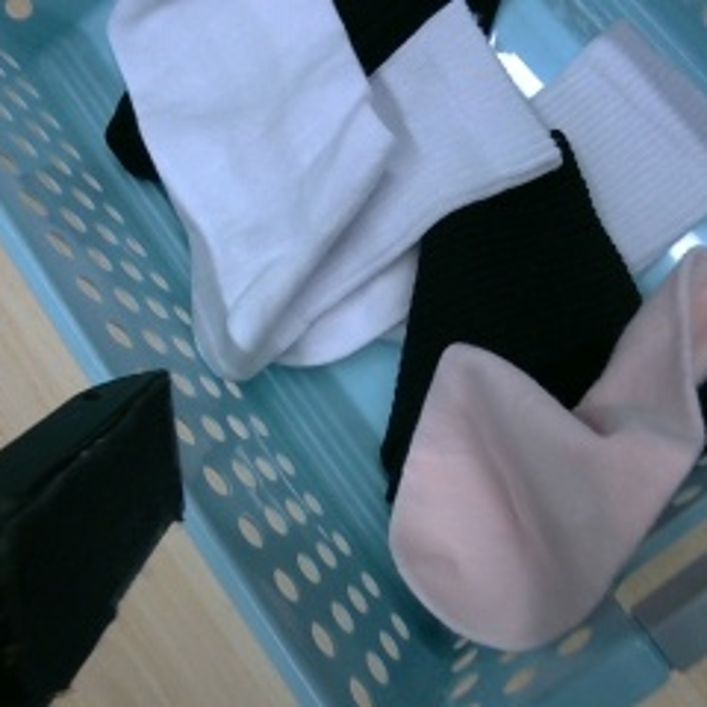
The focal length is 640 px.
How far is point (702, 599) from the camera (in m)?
0.126
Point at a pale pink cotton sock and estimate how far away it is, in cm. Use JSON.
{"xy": [540, 478], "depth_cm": 15.6}
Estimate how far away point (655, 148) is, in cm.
21.3
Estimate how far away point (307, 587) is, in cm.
15.8
